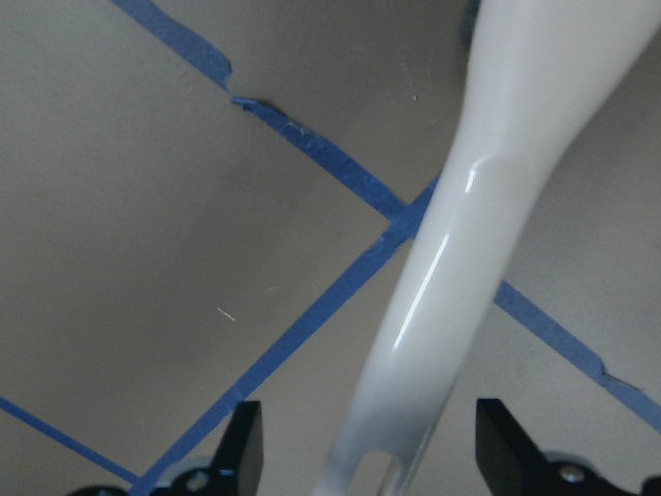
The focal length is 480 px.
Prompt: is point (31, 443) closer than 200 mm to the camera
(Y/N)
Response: N.

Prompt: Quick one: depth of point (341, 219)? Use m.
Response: 0.186 m.

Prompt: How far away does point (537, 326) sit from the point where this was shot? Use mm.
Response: 196 mm.

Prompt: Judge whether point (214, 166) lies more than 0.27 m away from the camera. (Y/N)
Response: N.

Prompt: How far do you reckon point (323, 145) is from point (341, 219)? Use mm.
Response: 30 mm.

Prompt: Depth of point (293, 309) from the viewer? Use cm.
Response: 21.0 cm.

